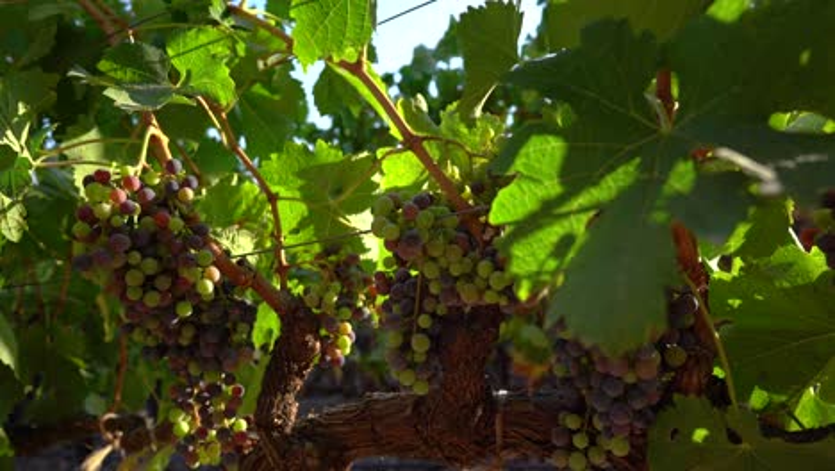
**Question:** In the real world, how long is the vine leaf seen at (591, 186)?
[A] 0.25 metres
[B] 0.36 metres
[C] 0.53 metres
[D] 0.17 metres
**Answer:** D

**Question:** Across, is the sunlit grape bunch seen at (430, 279) bigger than 0.16 metres?
[A] Yes
[B] No
**Answer:** B

**Question:** What distance is the vine leaf seen at (591, 186) from the camera at?
[A] 0.43 metres
[B] 3.45 metres
[C] 0.86 metres
[D] 1.72 metres
**Answer:** C

**Question:** How wide is the grape stem seen at (389, 113) from the gripper's point of view? Roughly is fine.
**Answer:** 0.01 metres

